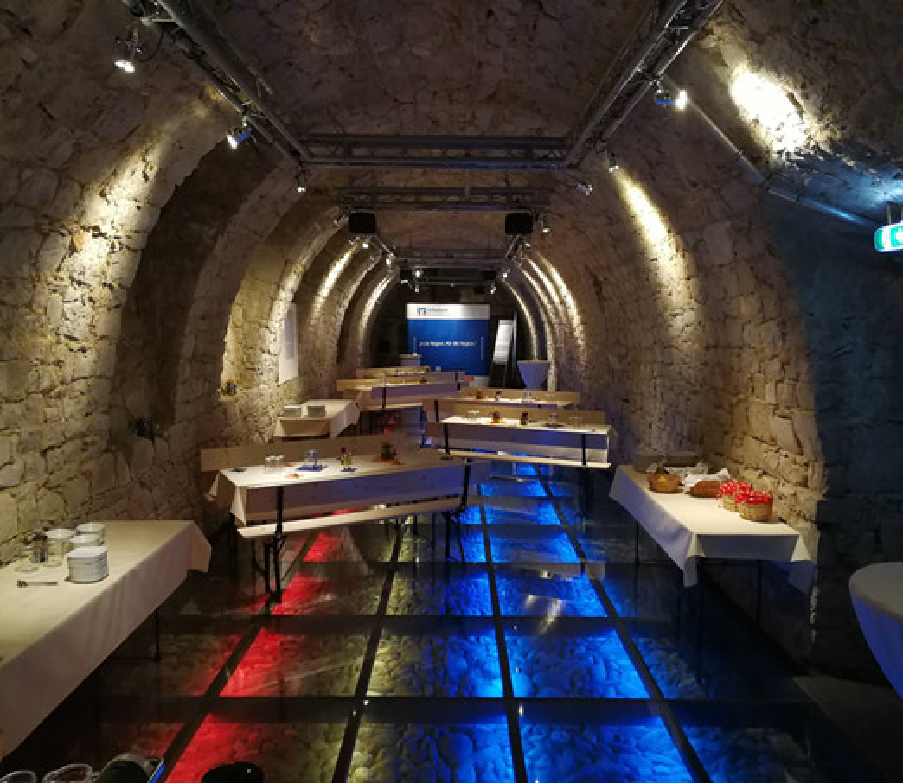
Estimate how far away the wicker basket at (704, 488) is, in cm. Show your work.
Opposite edges: (689, 488), (719, 489)
Actual span ≈ 23.1 cm
Span in pixels = √((719 − 689)² + (489 − 488)²) = 30 px
Focal length ≈ 680 px
Depth = focal length × actual span / span in pixels = 680 × 23.1 / 30 = 523.6 cm
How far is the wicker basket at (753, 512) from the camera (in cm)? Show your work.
Opposite edges: (737, 512), (772, 512)
Actual span ≈ 23.6 cm
Span in pixels = 772 − 737 = 35 px
Depth = focal length × actual span / span in pixels = 680 × 23.6 / 35 = 458.5 cm
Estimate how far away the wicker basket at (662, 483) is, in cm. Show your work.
Opposite edges: (648, 482), (681, 484)
Actual span ≈ 26.1 cm
Span in pixels = √((681 − 648)² + (484 − 482)²) = 33 px
Depth = focal length × actual span / span in pixels = 680 × 26.1 / 33 = 537.8 cm
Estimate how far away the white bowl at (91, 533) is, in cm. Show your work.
Opposite edges: (75, 533), (105, 533)
Actual span ≈ 17.3 cm
Span in pixels = 105 − 75 = 30 px
Depth = focal length × actual span / span in pixels = 680 × 17.3 / 30 = 392.1 cm
